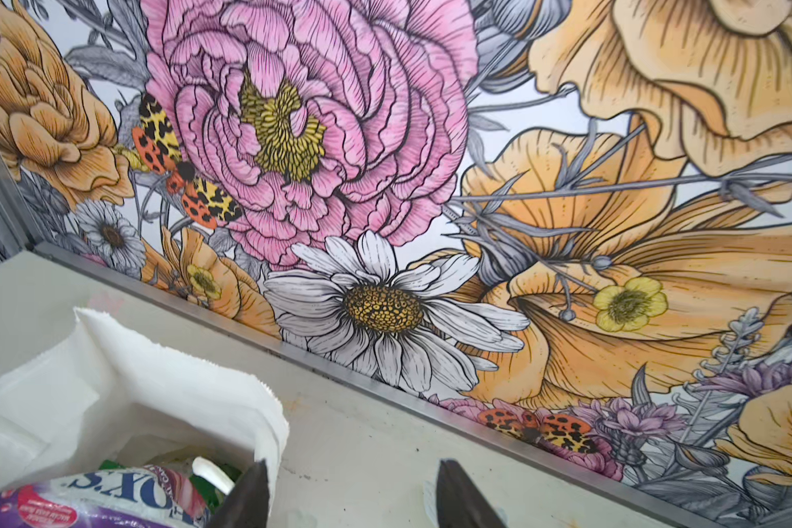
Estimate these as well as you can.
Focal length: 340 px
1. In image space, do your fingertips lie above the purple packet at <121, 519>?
Yes.
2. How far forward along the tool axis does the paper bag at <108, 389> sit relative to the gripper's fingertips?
Something like 12.3 cm.
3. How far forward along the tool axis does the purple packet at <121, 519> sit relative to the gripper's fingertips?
Something like 5.2 cm.
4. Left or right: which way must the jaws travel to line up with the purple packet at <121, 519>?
Left, judging by the image.
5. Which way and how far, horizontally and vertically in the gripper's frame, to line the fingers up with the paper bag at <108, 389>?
The gripper should go 16.8 cm to the left and 8.1 cm down.
